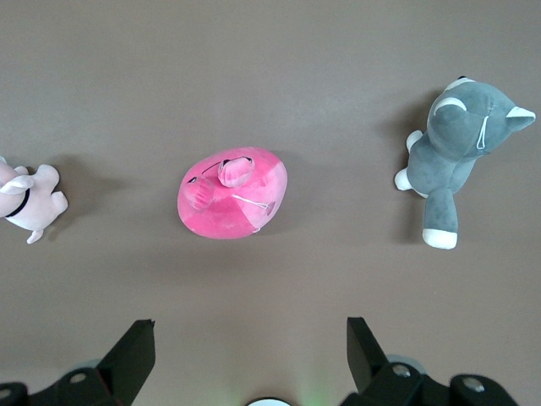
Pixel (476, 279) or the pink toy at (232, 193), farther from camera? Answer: pixel (476, 279)
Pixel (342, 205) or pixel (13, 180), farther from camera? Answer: pixel (342, 205)
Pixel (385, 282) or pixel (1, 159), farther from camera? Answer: pixel (385, 282)
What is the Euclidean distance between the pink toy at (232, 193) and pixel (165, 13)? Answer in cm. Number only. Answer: 36.2
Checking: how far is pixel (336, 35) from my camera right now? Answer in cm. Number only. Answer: 57.6
